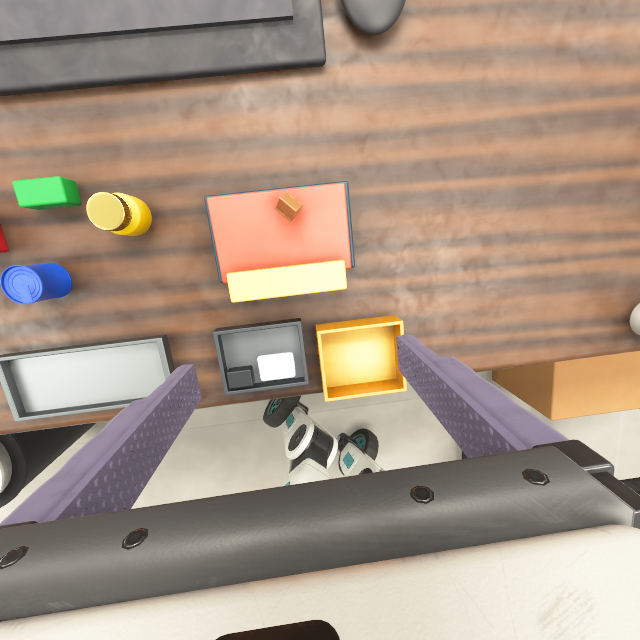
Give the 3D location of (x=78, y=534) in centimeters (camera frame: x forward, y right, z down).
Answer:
(6.7, -5.0, 4.5)

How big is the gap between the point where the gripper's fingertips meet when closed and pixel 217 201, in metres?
0.31

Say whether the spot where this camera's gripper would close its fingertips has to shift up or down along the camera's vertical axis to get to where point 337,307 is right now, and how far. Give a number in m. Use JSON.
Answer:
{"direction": "up", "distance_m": 0.051}

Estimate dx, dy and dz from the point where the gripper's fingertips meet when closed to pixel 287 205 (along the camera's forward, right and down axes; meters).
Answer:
(0.186, -0.026, -0.171)

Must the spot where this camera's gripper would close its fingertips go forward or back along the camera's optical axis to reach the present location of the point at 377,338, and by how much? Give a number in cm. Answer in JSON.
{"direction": "forward", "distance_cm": 33.4}

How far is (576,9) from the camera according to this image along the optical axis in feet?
1.50

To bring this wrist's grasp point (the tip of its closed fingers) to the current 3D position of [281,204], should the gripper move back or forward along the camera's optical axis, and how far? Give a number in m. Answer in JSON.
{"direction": "forward", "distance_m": 0.196}

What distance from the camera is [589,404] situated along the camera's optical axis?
107.8 centimetres

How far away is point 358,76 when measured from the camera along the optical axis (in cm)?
45.7

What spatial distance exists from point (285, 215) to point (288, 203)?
47 mm

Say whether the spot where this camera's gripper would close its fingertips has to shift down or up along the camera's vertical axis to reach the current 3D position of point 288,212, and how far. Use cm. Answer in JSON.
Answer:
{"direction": "up", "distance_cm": 16.9}

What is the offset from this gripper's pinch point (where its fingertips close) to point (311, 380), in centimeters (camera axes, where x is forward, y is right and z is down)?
(34.9, -0.1, 7.5)

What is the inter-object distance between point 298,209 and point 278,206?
0.095 ft

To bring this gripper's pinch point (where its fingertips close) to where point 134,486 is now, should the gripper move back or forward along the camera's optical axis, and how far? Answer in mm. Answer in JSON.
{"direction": "back", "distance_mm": 82}

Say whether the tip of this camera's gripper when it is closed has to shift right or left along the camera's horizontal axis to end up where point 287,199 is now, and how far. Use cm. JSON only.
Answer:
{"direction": "left", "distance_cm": 2.7}

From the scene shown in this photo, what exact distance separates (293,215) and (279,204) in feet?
0.07

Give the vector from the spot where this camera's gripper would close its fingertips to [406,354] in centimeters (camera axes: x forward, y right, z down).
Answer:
(-2.0, 6.4, -1.0)

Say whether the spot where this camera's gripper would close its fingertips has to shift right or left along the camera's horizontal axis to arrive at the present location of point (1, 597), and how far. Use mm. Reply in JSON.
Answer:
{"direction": "left", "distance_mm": 42}

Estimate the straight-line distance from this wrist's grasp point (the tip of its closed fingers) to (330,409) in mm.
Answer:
1255

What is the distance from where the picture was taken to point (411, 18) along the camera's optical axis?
445 millimetres
